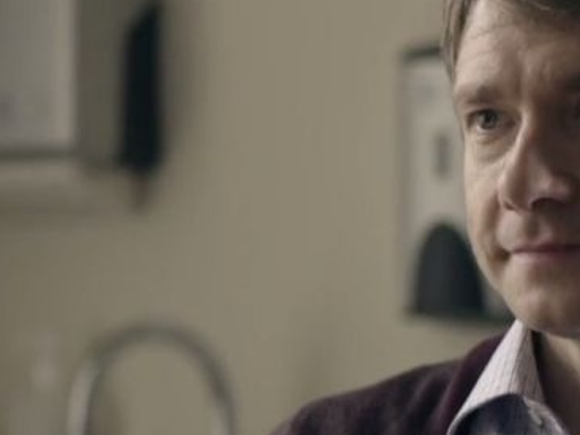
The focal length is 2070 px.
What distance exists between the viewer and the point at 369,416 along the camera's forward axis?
134 centimetres

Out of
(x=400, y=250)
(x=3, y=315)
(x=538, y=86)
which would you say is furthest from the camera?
(x=3, y=315)

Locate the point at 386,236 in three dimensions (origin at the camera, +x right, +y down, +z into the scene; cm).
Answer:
(10, 2, 205)

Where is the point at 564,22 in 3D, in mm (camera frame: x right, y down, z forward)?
(154, -109, 1167)

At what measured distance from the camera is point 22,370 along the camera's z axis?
236 cm

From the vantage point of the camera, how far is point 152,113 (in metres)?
2.24

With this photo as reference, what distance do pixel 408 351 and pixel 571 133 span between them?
87 cm

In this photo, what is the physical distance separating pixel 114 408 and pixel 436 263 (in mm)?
505

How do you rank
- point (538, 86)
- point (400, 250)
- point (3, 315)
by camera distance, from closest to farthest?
1. point (538, 86)
2. point (400, 250)
3. point (3, 315)

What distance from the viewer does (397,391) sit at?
136 cm

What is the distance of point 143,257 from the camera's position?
89.0 inches

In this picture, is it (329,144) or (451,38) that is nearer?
(451,38)

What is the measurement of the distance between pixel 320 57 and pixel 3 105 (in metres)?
0.37

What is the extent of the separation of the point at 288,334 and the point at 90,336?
0.93 ft

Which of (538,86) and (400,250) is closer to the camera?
(538,86)

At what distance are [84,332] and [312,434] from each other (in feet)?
3.28

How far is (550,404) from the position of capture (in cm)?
126

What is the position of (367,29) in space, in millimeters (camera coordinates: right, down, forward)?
(77, -187, 2065)

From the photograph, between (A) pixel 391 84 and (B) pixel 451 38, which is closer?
(B) pixel 451 38

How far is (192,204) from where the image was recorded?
2.22 m

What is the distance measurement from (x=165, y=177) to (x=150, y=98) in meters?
0.09

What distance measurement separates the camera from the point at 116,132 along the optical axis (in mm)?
2215

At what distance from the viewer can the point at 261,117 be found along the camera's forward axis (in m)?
2.15
